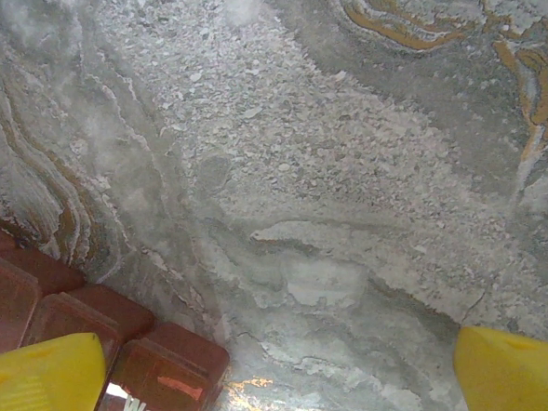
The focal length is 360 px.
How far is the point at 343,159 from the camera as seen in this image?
0.11 meters

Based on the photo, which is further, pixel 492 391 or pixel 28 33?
pixel 28 33

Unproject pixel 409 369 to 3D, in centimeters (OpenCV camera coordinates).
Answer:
(4.1, 5.0, 10.9)

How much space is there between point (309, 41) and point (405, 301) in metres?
0.09

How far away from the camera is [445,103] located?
4.23 inches

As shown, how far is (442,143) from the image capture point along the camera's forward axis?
0.11m

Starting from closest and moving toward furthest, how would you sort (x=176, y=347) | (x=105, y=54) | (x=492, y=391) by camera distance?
1. (x=492, y=391)
2. (x=176, y=347)
3. (x=105, y=54)

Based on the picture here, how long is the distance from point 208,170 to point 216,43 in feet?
0.14

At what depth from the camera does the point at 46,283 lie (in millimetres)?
108

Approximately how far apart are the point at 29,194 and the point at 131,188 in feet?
0.13

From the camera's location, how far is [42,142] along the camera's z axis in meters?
0.13

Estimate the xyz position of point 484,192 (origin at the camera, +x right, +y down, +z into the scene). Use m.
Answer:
(0.062, -0.004, 0.106)

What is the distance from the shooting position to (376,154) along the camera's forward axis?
0.364ft

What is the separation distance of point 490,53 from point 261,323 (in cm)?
10.7

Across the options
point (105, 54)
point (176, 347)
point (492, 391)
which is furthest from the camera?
point (105, 54)

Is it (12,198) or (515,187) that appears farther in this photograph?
(12,198)

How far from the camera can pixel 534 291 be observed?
10.3 cm

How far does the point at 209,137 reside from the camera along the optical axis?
12.0 centimetres

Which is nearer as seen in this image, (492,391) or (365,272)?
(492,391)

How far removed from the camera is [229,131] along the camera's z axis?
11.9 centimetres

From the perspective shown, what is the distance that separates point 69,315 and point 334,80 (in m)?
0.10

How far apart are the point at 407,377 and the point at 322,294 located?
36 mm

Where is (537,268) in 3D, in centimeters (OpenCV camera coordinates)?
(7.6, 1.8, 10.3)
